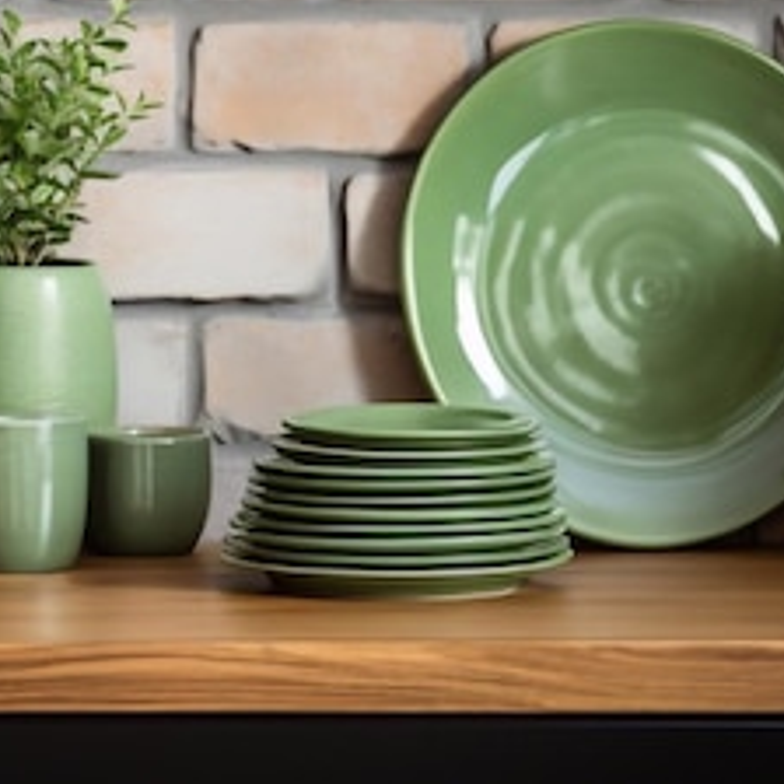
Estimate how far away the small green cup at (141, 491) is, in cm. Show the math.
Opposite edges: (149, 426), (149, 557)
True size ≈ 8.5 cm
Size in pixels = 557 - 426 = 131 px
Focal length ≈ 4980 px
Distance from the camera = focal length · true size / size in pixels = 4980 · 8.5 / 131 = 323.1 cm
